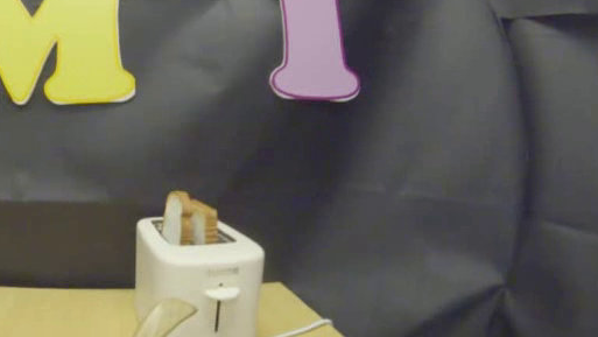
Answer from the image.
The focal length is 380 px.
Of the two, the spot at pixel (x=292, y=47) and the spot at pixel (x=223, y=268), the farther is the spot at pixel (x=292, y=47).
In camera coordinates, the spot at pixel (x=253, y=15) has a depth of 24 inches.
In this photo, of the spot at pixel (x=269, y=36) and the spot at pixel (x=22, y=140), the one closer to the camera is the spot at pixel (x=22, y=140).
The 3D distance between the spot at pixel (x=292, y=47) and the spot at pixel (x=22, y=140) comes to 18 inches.
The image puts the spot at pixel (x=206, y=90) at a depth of 23 inches.
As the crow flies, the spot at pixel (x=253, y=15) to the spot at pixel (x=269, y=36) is 2 inches.
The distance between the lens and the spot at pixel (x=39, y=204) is 20 inches.
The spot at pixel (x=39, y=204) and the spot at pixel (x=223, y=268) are 14 inches apart.
